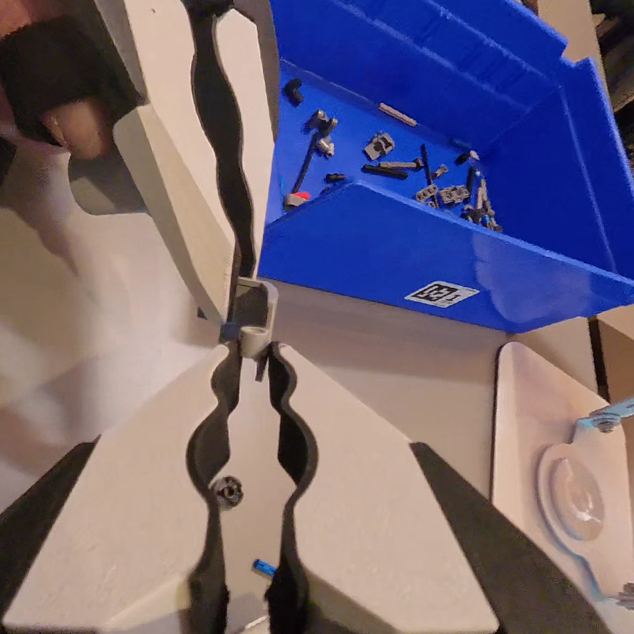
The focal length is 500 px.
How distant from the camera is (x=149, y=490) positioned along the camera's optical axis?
0.250 ft

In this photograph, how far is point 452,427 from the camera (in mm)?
358

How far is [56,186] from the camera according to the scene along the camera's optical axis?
0.829 ft

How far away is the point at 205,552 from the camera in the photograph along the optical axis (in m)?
0.067

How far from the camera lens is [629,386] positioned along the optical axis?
0.534 metres

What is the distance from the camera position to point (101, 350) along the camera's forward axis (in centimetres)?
23.0

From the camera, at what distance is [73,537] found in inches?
2.61

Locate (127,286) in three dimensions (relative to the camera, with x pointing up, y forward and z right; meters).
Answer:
(0.013, 0.253, -0.100)

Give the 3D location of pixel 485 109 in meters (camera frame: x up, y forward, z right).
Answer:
(0.167, 0.483, 0.135)

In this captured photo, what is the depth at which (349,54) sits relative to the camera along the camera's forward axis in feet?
1.355

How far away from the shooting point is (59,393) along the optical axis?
210 millimetres

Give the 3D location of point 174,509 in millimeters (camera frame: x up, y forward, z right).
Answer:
(-31, 74, -23)
